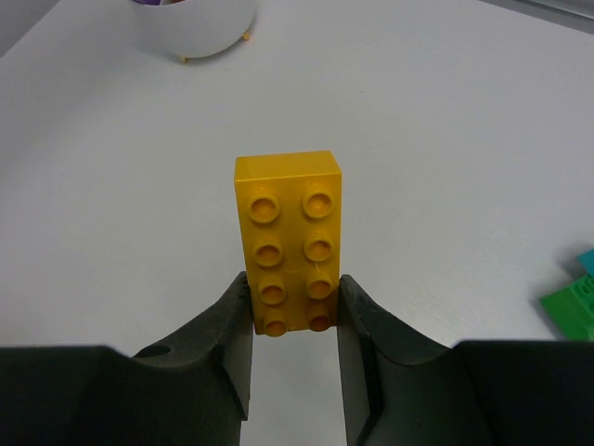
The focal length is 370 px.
**Question:** If a flashlight at the yellow lego near (288, 192) were aimed straight at the green plastic brick near (568, 307), which way across the photo would its beam point, left or right?
**Answer:** right

**Question:** To set a block down between the yellow lego near (288, 192) and the green plastic brick near (568, 307) in the image, which side of the yellow lego near (288, 192) should it go on, left or right?
**Answer:** right

